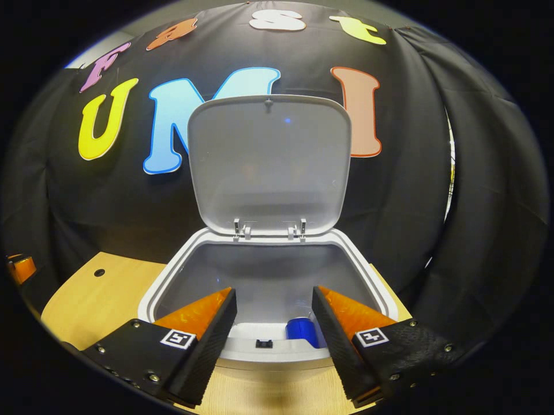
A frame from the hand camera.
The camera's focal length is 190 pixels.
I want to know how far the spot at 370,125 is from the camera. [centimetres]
40.5 centimetres
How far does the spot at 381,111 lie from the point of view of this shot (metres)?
0.395 metres
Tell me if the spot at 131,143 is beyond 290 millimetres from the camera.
yes
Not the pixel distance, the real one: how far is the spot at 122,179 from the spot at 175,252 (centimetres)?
31.1 centimetres
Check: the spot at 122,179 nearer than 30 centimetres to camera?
no
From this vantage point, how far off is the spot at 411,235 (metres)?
0.497 metres
